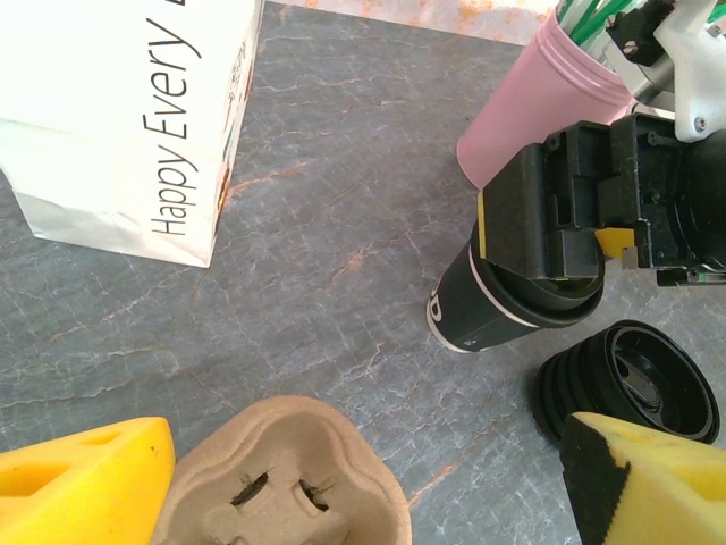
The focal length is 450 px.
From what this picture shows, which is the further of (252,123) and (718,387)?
(718,387)

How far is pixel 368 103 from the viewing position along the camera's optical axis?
1.545 ft

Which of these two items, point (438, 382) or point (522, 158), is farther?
point (438, 382)

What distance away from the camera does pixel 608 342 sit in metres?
0.30

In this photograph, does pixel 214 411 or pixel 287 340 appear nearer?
pixel 214 411

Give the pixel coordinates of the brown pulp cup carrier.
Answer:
(284, 477)

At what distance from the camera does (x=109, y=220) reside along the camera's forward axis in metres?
0.27

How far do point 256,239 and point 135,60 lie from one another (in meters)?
0.18

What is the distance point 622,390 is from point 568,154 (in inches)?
7.03

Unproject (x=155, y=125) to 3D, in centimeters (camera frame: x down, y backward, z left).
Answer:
(-6.9, -20.7, 9.4)

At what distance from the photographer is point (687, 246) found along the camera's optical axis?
17.6 cm

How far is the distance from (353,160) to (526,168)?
24.6 centimetres

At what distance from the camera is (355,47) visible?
0.51 meters

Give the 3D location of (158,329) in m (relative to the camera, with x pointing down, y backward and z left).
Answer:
(0.036, -0.287, 0.129)

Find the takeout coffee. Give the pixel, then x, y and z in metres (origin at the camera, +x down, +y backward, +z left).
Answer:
[490,309], at (0.022, -0.275, -0.082)

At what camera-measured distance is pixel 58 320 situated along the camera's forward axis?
0.886ft

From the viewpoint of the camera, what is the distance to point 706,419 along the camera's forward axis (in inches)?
11.51

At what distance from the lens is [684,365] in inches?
12.40

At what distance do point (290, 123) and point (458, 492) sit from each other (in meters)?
0.34
